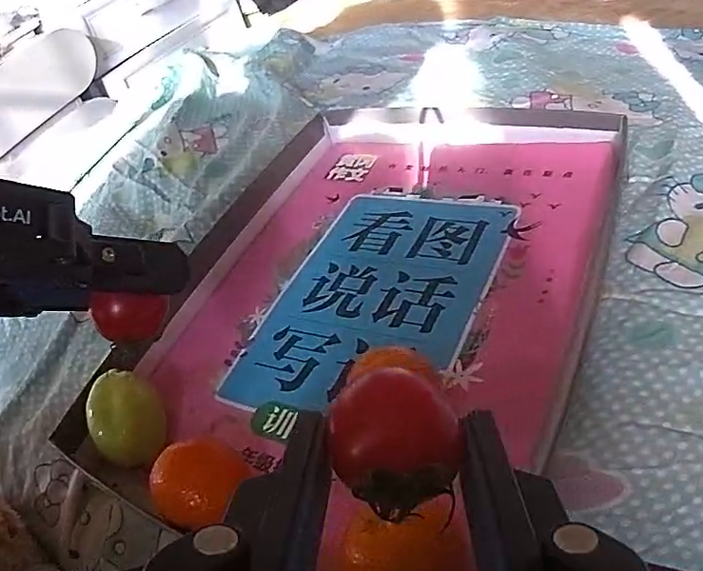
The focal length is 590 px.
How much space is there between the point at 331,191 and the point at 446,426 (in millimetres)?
299

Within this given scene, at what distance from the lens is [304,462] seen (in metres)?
0.099

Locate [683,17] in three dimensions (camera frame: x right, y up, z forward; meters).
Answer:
(0.328, 0.270, 0.472)

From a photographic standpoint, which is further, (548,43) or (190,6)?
(190,6)

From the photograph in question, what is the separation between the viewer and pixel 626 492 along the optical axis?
194 mm

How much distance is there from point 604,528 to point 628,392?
2.43 inches

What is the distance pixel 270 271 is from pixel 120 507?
0.527ft

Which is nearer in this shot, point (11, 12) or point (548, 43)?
point (548, 43)

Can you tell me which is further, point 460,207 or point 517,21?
point 517,21

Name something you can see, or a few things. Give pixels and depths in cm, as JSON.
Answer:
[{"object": "box", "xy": [525, 310], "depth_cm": 26.6}, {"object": "green fruit", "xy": [126, 417], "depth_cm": 25.1}, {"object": "pink book", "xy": [404, 267], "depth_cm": 31.4}, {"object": "red tomato", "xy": [394, 432], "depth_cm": 10.4}]

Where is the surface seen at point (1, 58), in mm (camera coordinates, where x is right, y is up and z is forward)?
(-816, 512, 1097)

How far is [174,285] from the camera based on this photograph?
0.671ft

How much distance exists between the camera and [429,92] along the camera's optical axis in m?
0.473

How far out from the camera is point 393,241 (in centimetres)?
33.3

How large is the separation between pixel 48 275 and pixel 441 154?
0.944 feet

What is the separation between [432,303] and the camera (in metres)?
0.287

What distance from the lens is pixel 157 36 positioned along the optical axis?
1388 millimetres

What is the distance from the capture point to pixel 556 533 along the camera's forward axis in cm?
7.5
